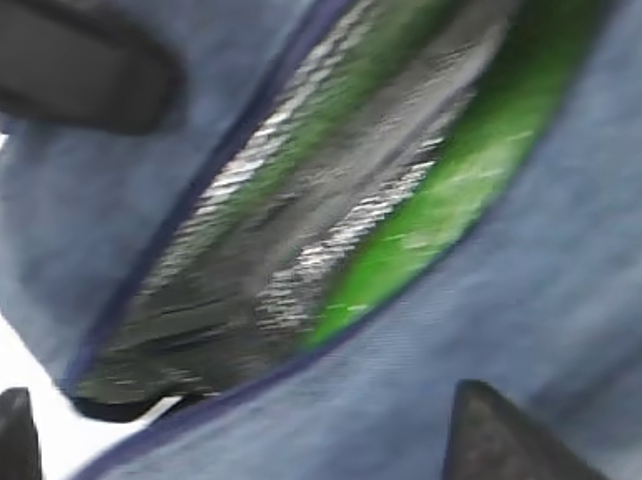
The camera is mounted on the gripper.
**Estimate the distance that separates the spot at pixel (604, 406) and the spot at pixel (548, 140). I need it in cm.**
4.9 cm

**closest to cam between the spot at pixel (604, 406) and the spot at pixel (481, 449)?**
the spot at pixel (481, 449)

**What's the depth to the spot at pixel (90, 323) (cm)?**
20.9 cm

**Based on this photo, what's the distance between the spot at pixel (102, 238) and the spot at pixel (481, 449) (cm)?**
12.6 cm

**how far between the spot at pixel (418, 434) and the spot at pixel (90, 323)
I need it in cm.**
9.5 cm

**The spot at pixel (548, 140) — depth (cm)?**
15.8 cm

**farther from camera: the spot at pixel (102, 238) or the spot at pixel (418, 434)?**
the spot at pixel (102, 238)

**Give me the depth of the spot at pixel (27, 63). I need it in cm.**
18.1 cm

